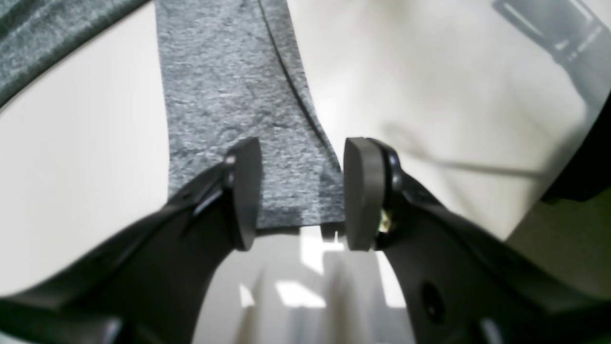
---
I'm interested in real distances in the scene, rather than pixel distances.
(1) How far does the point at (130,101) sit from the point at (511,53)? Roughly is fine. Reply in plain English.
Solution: Close to 0.30 m.
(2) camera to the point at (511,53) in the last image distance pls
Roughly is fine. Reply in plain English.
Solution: 0.21 m, roughly.
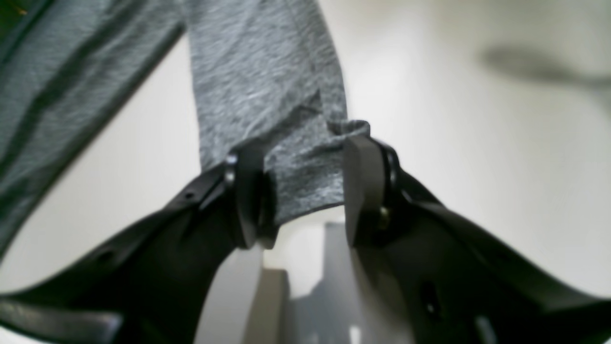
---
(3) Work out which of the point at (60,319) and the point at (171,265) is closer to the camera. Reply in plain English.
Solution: The nearer one is the point at (60,319).
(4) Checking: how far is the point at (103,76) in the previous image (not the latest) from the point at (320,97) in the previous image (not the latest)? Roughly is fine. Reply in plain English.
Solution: ~0.16 m
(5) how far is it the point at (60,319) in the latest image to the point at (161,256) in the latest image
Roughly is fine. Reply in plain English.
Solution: About 0.02 m, straight-line.
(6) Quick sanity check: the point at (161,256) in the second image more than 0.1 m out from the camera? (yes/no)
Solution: No.
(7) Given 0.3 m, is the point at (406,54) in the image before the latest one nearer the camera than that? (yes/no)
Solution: Yes.
